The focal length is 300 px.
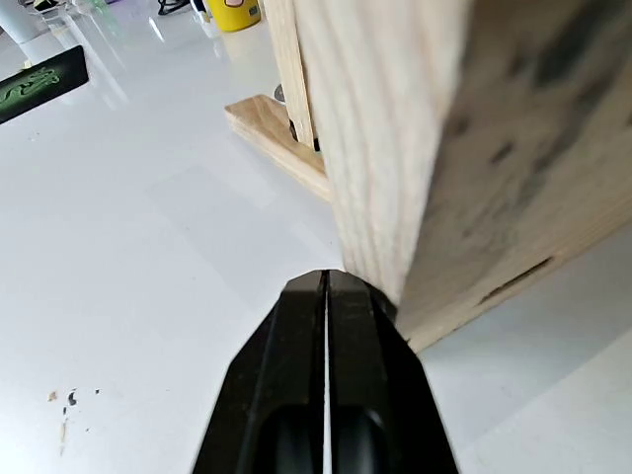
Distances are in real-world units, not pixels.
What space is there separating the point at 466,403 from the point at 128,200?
249 millimetres

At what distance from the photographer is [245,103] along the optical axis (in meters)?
0.253

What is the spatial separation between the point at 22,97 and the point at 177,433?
0.636 m

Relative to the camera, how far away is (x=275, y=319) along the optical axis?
0.237ft

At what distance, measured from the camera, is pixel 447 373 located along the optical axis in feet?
0.379

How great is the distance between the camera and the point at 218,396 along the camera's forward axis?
0.189 ft

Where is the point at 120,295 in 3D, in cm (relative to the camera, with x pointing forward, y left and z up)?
(17.2, 11.5, -2.1)

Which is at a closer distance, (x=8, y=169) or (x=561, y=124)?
(x=561, y=124)

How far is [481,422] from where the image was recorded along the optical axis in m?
0.104

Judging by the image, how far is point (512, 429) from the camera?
3.95 inches

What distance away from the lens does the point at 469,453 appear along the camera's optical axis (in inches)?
3.92

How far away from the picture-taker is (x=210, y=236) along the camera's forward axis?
18.5cm

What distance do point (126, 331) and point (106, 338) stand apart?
1.2 centimetres

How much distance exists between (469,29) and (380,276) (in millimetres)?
55

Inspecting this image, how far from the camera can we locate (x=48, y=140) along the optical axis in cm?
33.3

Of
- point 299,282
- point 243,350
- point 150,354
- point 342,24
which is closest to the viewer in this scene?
point 342,24

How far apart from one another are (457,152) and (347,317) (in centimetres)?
4.2

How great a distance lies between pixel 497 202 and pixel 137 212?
0.747ft

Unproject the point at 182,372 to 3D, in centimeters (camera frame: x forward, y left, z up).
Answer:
(13.6, 6.4, -5.1)

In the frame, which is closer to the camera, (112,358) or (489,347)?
(489,347)

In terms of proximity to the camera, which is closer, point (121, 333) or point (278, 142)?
point (121, 333)

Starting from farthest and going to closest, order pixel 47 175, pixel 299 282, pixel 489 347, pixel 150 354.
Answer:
pixel 47 175, pixel 150 354, pixel 489 347, pixel 299 282

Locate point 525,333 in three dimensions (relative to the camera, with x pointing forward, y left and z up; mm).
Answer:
(118, -80, -29)
